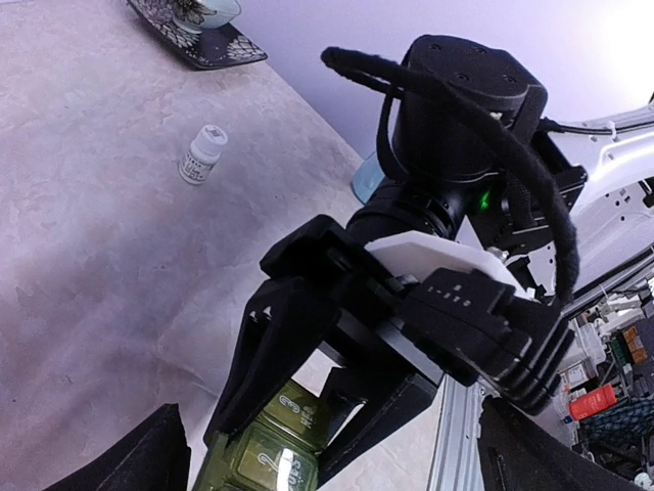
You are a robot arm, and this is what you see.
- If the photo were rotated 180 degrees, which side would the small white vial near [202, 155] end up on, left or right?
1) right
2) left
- 1
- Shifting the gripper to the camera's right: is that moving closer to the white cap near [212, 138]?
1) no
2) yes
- 1
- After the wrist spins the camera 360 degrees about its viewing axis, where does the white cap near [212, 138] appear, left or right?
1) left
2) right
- 1
